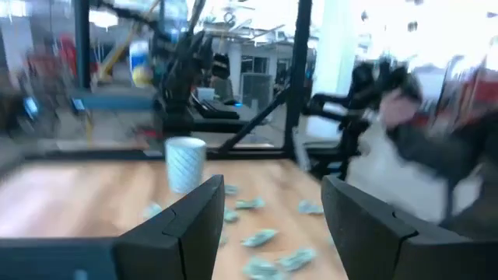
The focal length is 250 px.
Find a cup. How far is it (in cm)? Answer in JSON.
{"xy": [185, 148], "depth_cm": 49.6}
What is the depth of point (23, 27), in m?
3.21
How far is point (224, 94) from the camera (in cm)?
157.4
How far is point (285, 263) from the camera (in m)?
0.34
